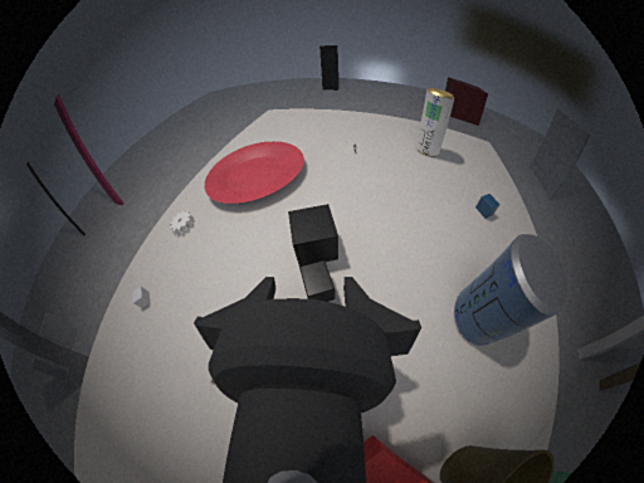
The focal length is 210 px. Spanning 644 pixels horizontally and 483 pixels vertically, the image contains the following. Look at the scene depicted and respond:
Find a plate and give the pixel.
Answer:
(253, 171)

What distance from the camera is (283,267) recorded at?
0.24 m

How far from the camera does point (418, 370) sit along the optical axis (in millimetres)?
165

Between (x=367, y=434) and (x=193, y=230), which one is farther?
(x=193, y=230)

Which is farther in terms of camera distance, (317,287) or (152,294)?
(152,294)

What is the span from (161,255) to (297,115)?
485 millimetres

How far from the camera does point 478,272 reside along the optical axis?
218mm

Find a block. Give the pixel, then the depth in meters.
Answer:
[317, 282], 0.197 meters

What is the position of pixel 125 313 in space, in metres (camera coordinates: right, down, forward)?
(-0.291, 0.107, 0.204)

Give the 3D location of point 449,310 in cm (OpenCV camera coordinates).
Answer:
(14.1, 7.6, 19.6)

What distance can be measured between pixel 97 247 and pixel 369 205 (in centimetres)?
236.8

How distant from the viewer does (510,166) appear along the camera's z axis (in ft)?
4.92

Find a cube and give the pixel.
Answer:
[313, 234]

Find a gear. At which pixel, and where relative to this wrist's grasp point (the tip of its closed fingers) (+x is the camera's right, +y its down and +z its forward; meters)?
(181,223), offset (-0.208, -0.055, 0.141)

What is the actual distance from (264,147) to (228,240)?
22.1 centimetres

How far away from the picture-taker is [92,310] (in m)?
0.84

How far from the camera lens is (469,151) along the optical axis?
15.25 inches

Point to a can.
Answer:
[512, 292]

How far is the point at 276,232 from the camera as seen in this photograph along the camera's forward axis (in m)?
0.27

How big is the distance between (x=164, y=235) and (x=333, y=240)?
0.28 m

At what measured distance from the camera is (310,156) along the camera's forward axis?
0.38 meters

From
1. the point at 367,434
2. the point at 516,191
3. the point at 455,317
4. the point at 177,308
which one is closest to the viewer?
the point at 367,434
